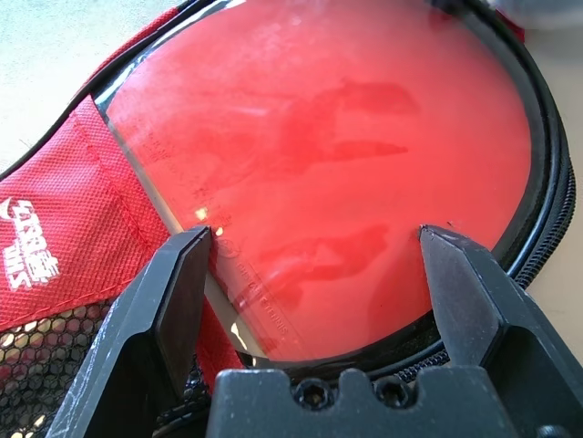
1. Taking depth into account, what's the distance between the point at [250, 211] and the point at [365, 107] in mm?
55 mm
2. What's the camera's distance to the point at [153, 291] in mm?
80 mm
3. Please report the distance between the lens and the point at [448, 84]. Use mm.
129 mm
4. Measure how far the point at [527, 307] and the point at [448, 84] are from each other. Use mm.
88 mm
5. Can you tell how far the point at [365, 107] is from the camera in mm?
128 mm
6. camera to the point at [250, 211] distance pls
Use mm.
119 mm
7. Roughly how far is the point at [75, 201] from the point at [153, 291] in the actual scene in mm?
56 mm
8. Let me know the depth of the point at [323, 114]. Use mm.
128 mm
